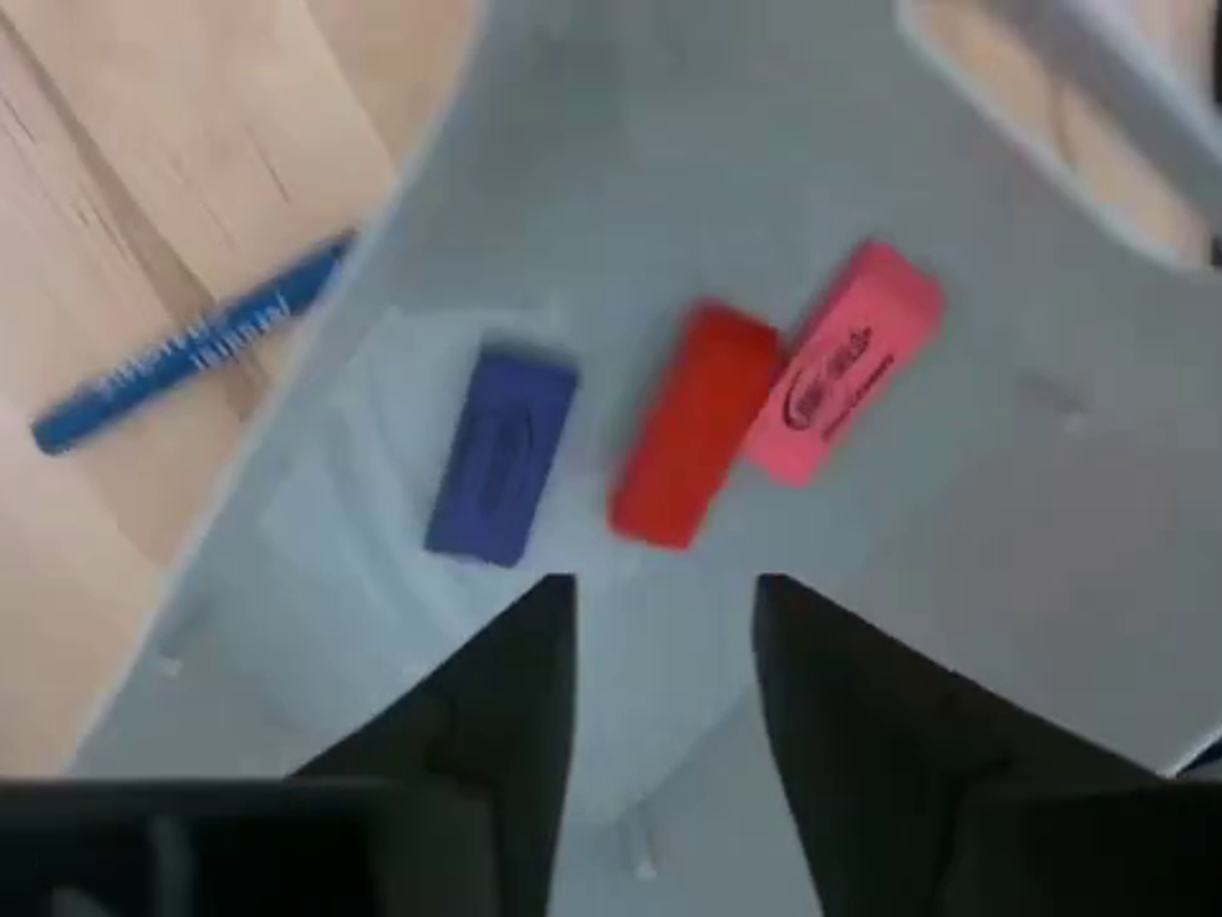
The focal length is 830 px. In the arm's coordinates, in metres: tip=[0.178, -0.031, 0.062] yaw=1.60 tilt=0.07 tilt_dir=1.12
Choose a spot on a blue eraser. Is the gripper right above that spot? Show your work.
Blue eraser: at (500, 452)
Spot straight below the gripper: (631, 424)
Gap right in the picture ≈ -0.028 m
Gap up in the picture ≈ -0.004 m
Picture right, in the arm's axes = (cos(yaw), sin(yaw)) = (cos(1.60), sin(1.60)) = (-0.029, 1.000)
Picture up, in the arm's axes = (-sin(yaw), cos(yaw)) = (-1.000, -0.029)
Move = gap right · picture right + gap up · picture up = -0.028 · (-0.029, 1.000) + (-0.004) · (-1.000, -0.029) = (0.005, -0.028) m
New position = tip + move = (0.178, -0.031) + (0.005, -0.028) = (0.183, -0.059) m
Distance to move = √(0.005² + (-0.028)²) = 0.028 m
Lined up (within 0.02 m)? 0.028 ≥ 0.02, so no
